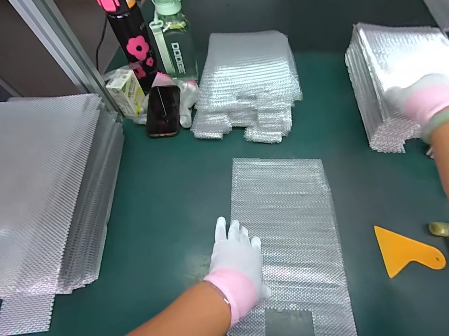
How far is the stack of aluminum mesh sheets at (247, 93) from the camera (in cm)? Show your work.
Endpoints: (249, 32), (249, 141)
Physical size ≈ 27.1 cm
Size in the image = 141 - 32 = 109 px
Focal length ≈ 220 px
Distance = focal length · physical size / size in the image = 220 · 27.1 / 109 = 54.7 cm
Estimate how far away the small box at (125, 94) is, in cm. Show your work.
Endpoints: (115, 70), (137, 115)
Physical size ≈ 12.8 cm
Size in the image = √((137 - 115)² + (115 - 70)²) = 50 px
Distance = focal length · physical size / size in the image = 220 · 12.8 / 50 = 56.3 cm
